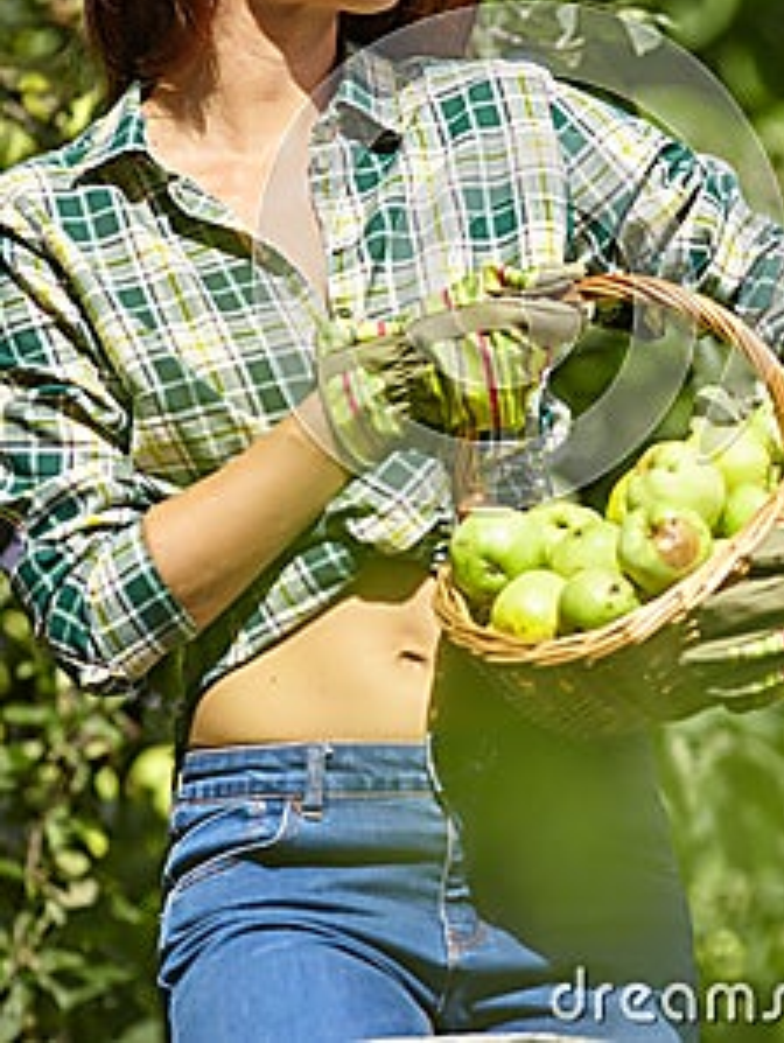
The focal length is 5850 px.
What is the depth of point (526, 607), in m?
4.09
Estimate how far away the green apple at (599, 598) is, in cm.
403.8
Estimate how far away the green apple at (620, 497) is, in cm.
417.3
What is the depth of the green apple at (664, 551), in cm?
404.5
